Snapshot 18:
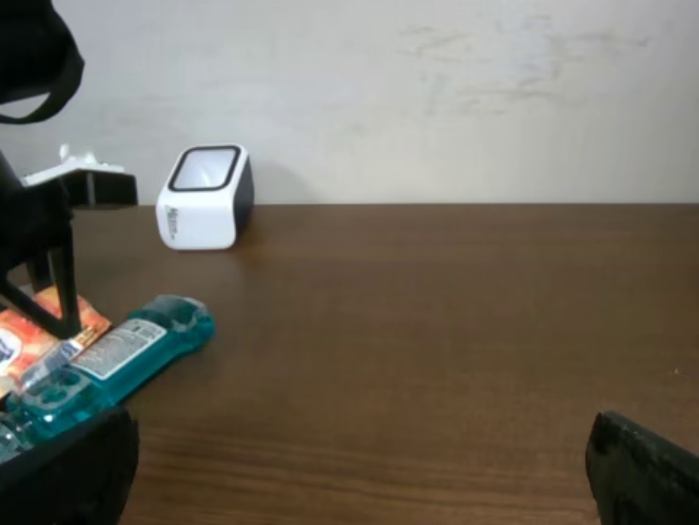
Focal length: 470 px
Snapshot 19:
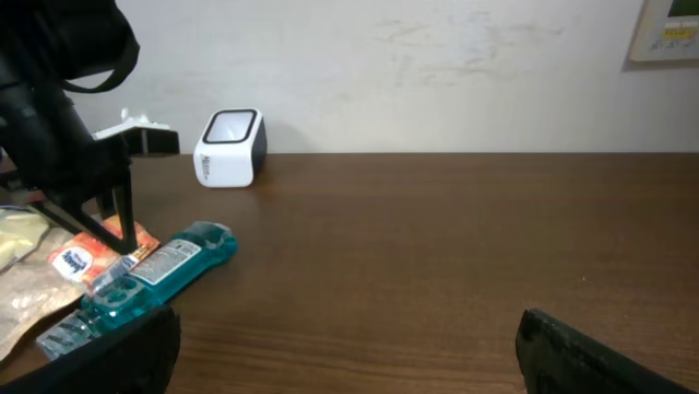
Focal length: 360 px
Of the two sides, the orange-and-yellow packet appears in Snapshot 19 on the left.
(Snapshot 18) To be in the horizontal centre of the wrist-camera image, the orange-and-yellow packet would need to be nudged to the right.
